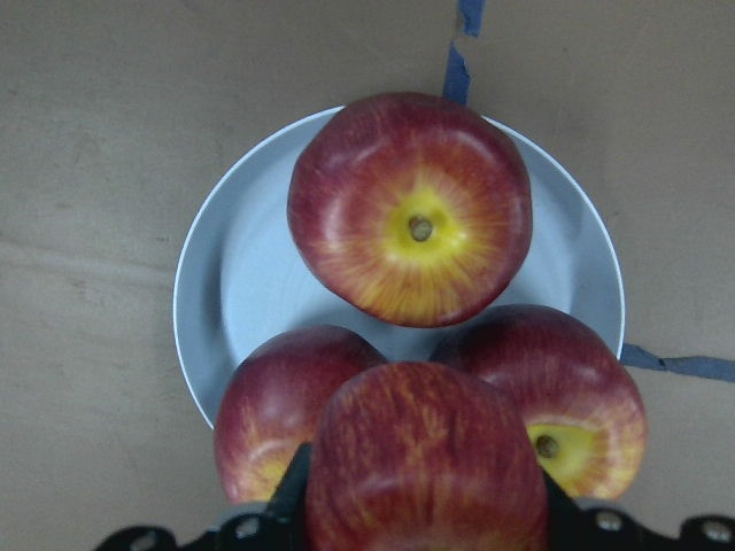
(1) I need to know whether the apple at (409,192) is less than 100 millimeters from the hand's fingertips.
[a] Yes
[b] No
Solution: [a]
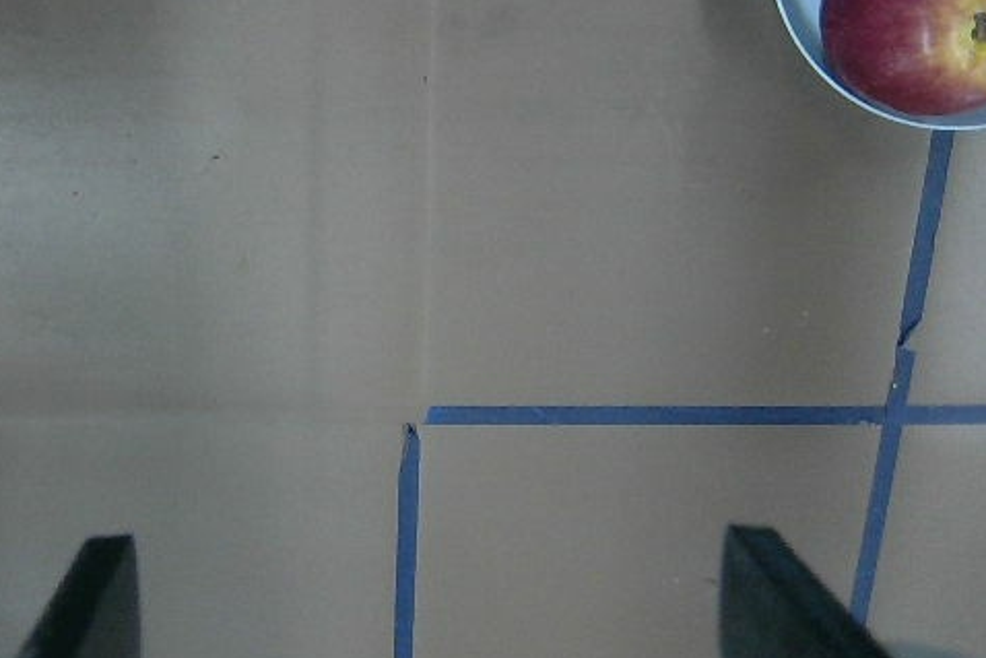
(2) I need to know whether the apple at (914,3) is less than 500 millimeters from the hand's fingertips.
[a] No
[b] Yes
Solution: [b]
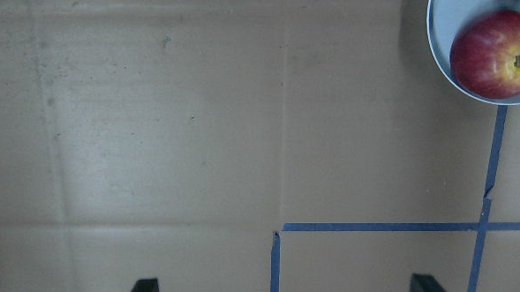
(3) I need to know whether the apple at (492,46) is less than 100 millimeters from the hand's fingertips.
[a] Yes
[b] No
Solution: [b]
